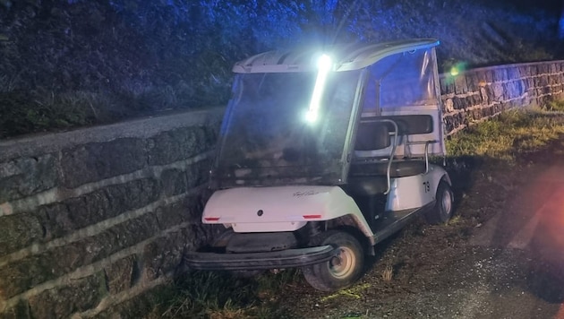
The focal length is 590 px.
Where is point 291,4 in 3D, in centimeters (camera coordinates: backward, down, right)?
(-1104, -289, 17)

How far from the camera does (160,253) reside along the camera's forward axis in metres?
5.05

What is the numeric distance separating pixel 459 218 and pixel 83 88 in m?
4.39

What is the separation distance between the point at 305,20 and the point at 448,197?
544 cm

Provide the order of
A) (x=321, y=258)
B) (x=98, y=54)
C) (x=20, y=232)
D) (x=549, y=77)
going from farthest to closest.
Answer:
(x=549, y=77) → (x=98, y=54) → (x=321, y=258) → (x=20, y=232)

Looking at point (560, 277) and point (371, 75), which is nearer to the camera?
point (560, 277)

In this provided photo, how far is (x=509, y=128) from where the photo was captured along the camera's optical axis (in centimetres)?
1215

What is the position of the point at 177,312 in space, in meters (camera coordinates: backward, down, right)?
(-4.79, 1.23, -0.84)

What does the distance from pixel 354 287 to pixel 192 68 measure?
3520mm

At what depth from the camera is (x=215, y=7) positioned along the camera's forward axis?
29.4ft

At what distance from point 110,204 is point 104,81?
6.65 feet

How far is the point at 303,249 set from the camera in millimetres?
4707

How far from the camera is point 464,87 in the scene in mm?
11891

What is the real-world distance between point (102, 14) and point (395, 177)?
156 inches

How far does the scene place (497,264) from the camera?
551cm

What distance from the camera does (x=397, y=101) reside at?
701cm

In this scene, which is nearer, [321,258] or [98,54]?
[321,258]

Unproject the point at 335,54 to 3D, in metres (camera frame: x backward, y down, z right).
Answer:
(-5.38, -0.95, 0.48)

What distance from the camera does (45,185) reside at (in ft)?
13.5

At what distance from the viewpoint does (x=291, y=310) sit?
493 cm

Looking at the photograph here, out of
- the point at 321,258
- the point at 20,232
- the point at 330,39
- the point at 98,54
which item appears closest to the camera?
the point at 20,232

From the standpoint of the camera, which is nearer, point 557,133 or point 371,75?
point 371,75

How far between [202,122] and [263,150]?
79cm
